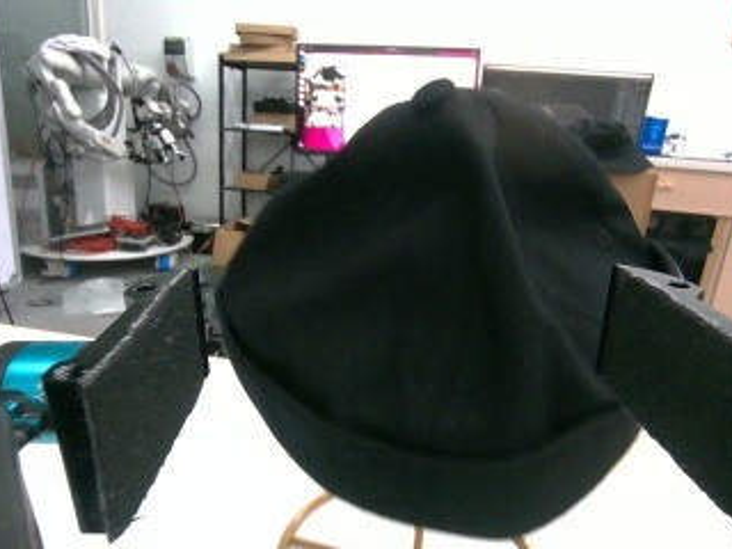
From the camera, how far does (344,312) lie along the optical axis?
16.9 centimetres

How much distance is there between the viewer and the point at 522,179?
0.611 feet

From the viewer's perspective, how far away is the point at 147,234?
2803 millimetres

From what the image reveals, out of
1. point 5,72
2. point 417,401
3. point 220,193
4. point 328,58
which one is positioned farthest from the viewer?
point 220,193

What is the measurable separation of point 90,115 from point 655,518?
2.983 m

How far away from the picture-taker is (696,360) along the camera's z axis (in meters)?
0.078

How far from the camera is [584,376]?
147mm

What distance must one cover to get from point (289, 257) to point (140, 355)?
119 mm

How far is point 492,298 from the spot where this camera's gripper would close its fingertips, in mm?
53

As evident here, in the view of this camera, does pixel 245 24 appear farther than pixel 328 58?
Yes

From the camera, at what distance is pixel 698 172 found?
2.257 meters

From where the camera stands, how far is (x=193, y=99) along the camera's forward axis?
124.43 inches

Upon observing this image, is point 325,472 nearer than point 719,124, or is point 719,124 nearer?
point 325,472

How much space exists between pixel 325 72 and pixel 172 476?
1570 mm

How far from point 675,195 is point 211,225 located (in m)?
2.616

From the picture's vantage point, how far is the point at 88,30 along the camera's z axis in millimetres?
3055

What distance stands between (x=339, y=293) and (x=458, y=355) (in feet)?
0.152

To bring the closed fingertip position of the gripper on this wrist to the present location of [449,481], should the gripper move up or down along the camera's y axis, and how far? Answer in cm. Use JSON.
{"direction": "down", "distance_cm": 5.2}

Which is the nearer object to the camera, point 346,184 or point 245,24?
point 346,184

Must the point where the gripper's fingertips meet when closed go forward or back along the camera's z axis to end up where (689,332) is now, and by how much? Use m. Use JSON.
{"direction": "back", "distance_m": 0.034}

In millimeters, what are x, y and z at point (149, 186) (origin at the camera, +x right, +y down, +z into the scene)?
(-1484, -604, 3351)

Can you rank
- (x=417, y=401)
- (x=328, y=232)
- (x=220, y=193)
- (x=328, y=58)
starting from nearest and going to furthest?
(x=417, y=401) < (x=328, y=232) < (x=328, y=58) < (x=220, y=193)

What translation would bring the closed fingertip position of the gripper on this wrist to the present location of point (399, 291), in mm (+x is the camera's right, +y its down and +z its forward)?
(6, -1, 53)

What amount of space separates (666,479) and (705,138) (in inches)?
111.56

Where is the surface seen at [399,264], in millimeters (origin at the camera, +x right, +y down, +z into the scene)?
(11, -3, 169)

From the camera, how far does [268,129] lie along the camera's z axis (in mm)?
3044

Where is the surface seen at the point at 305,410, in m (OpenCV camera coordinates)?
(-0.019, 0.043, 0.158)
